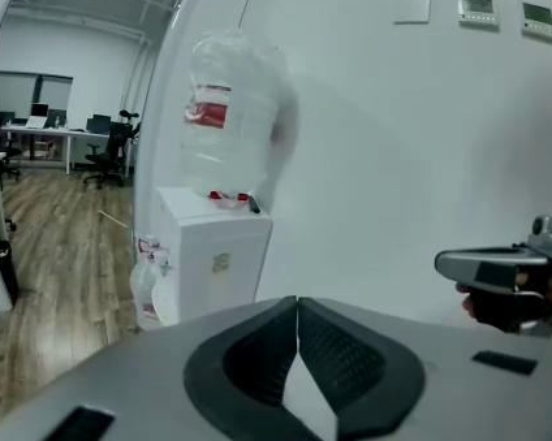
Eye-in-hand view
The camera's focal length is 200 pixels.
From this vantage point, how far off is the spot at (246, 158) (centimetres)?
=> 50.0
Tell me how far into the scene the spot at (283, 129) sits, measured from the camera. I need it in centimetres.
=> 55.8
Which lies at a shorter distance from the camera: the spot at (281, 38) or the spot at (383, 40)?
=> spot at (383, 40)
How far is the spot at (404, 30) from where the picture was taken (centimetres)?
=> 26.9
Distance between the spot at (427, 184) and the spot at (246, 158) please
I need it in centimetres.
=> 42.5
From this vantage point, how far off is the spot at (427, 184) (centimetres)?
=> 30.7
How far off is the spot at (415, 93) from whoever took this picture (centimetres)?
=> 29.1
